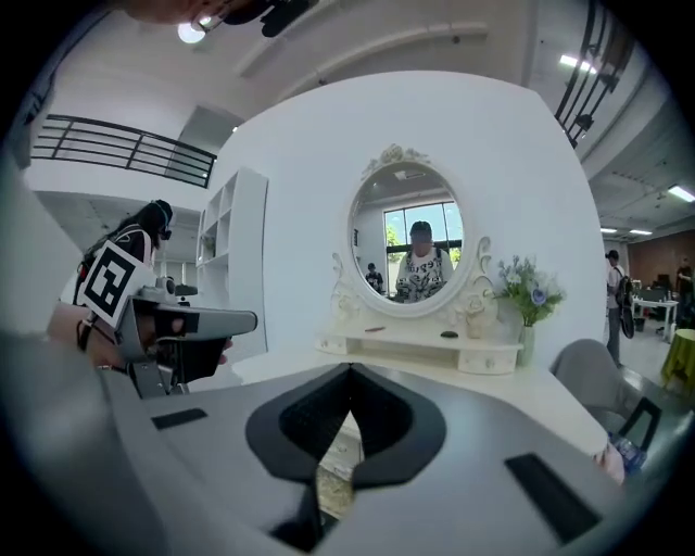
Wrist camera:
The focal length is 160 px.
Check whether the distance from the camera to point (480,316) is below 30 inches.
yes

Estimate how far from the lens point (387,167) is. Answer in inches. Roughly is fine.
It's 24 inches away.

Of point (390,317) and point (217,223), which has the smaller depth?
Point (390,317) is the nearer one.

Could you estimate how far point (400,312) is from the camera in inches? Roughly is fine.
About 24 inches.

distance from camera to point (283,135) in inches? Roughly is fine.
Roughly 42 inches.

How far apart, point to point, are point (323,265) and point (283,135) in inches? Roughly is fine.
~49 inches

